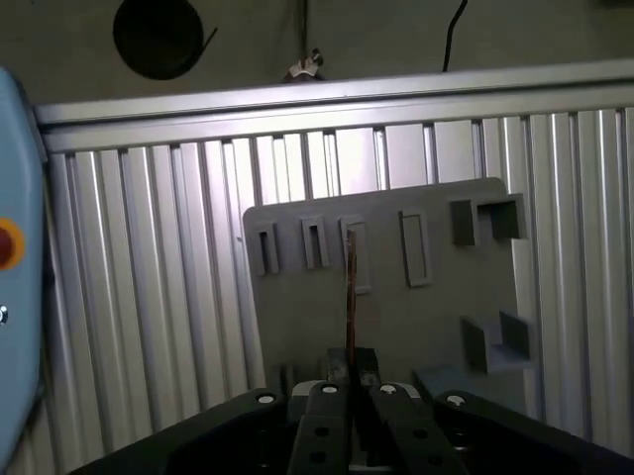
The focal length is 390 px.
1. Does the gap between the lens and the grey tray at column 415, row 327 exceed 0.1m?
yes
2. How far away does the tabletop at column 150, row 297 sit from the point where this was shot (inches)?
approximately 12.0in
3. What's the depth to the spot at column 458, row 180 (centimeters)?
approximately 31.0cm
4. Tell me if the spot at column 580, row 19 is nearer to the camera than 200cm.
yes
